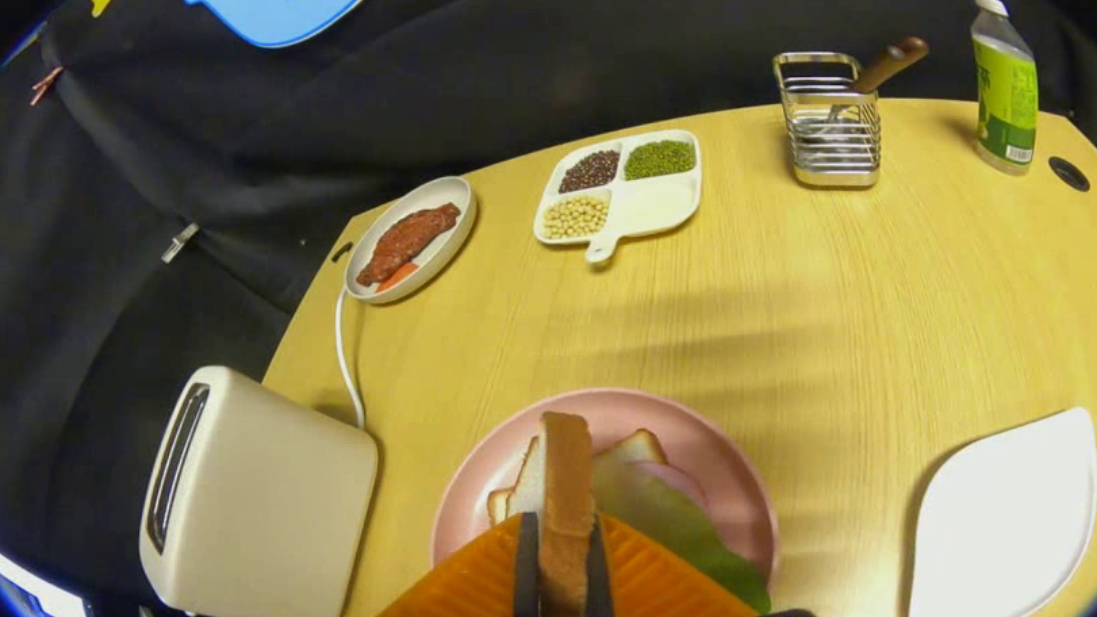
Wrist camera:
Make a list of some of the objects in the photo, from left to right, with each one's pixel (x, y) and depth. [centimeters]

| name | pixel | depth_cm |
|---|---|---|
| cooked meat | [405, 240] | 51.6 |
| white divided dish | [455, 190] | 54.2 |
| white divided dish | [647, 206] | 37.0 |
| pink plate | [729, 490] | 20.6 |
| metal wire rack | [833, 129] | 26.4 |

